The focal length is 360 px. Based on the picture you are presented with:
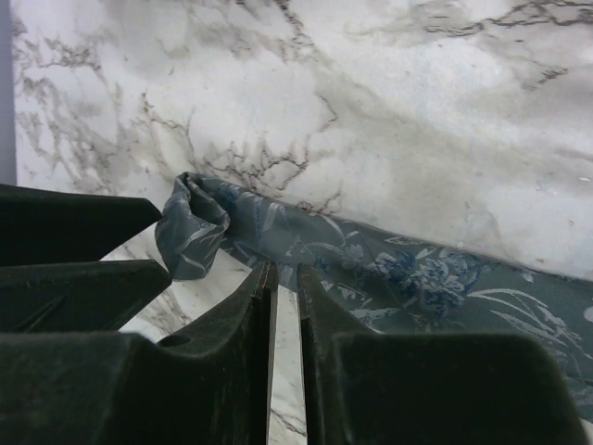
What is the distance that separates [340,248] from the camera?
0.165 m

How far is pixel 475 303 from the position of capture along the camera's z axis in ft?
0.439

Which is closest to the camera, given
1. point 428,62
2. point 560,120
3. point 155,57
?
point 560,120

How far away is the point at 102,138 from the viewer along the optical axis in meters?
0.300

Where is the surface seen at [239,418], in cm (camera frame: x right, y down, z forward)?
(-1.2, 3.8, 7.1)

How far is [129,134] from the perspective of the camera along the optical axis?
0.905 ft

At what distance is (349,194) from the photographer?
173 mm

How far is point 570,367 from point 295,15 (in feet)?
0.604

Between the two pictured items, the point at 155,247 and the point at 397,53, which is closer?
the point at 397,53

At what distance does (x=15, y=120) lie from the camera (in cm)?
40.7

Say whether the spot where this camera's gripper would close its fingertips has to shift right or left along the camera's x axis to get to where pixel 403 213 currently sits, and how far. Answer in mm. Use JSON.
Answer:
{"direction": "right", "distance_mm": 51}

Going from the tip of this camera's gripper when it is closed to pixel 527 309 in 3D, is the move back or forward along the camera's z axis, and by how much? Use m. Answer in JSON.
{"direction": "back", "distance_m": 0.023}

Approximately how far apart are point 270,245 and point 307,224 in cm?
2.8

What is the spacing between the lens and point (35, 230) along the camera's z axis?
6.66 inches

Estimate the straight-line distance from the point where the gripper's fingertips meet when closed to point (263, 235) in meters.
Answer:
0.049

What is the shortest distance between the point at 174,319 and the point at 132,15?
22.2 centimetres

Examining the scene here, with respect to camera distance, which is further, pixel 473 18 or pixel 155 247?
pixel 155 247

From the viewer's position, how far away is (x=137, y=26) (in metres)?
0.247

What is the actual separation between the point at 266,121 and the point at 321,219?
0.065 metres

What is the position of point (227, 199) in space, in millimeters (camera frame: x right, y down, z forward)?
(-41, -14, 208)

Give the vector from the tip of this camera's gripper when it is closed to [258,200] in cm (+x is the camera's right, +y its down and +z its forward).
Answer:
(-1.6, -3.3, 4.5)

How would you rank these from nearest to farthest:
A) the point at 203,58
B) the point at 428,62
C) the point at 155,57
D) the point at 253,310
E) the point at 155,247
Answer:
1. the point at 253,310
2. the point at 428,62
3. the point at 203,58
4. the point at 155,57
5. the point at 155,247

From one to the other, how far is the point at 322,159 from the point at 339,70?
4.1cm

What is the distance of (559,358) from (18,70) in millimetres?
506

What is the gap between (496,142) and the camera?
0.134 metres

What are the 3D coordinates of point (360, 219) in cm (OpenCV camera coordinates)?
(2.9, -0.3, 17.2)
